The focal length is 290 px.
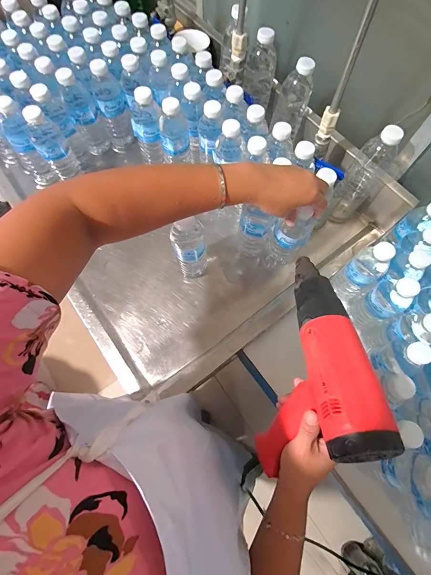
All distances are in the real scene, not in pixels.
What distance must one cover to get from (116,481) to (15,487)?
0.068 meters

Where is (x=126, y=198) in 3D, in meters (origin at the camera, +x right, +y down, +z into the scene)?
(-0.090, -0.090, 0.296)

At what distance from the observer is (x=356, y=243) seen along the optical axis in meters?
0.619

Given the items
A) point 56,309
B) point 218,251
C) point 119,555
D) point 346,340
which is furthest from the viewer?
point 218,251

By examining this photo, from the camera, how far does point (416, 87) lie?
525 millimetres

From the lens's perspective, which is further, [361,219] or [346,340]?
[361,219]

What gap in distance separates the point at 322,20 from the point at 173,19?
0.341 metres

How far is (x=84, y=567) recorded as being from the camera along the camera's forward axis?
0.170 m

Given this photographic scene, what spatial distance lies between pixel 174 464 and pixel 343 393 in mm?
180

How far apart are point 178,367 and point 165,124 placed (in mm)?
459

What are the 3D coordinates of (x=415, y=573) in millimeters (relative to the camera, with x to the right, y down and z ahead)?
(318, 454, 468)

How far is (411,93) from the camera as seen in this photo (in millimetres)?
535

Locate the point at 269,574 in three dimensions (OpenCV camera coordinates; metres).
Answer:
(0.060, 0.320, 0.329)

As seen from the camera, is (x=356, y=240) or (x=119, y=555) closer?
(x=119, y=555)

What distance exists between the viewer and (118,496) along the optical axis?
215 mm

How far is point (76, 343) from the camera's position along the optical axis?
4.745 ft

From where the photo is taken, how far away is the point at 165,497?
0.221 m

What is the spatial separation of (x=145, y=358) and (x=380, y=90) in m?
0.663

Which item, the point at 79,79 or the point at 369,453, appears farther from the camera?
the point at 79,79

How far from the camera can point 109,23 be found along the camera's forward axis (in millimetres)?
648

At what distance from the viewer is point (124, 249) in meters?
0.624

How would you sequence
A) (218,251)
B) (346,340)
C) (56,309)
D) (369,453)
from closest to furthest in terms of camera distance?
(56,309)
(369,453)
(346,340)
(218,251)

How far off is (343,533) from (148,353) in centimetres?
117.8
